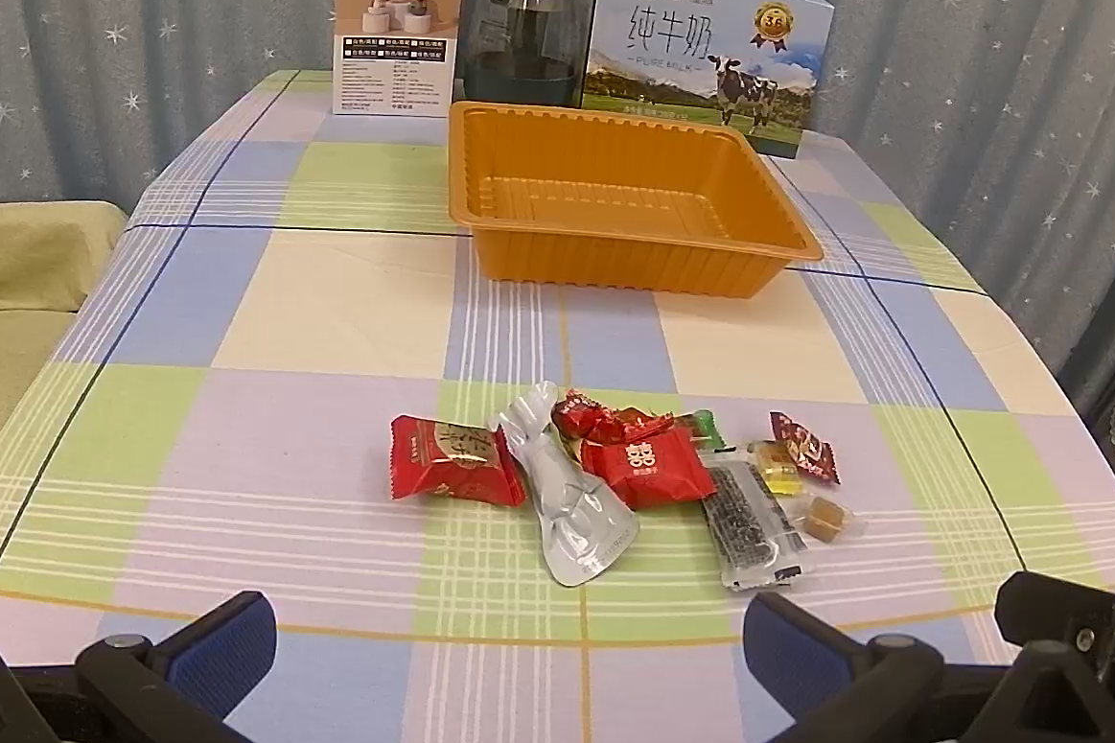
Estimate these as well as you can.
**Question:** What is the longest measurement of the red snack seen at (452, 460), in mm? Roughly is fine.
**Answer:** Estimated 63 millimeters.

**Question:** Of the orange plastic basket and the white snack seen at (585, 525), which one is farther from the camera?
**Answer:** The orange plastic basket, it's more distant.

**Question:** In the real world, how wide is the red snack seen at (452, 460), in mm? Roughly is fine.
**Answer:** Maybe 35 millimeters.

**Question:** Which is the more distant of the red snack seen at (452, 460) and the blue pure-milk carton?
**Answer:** The blue pure-milk carton lies farther out.

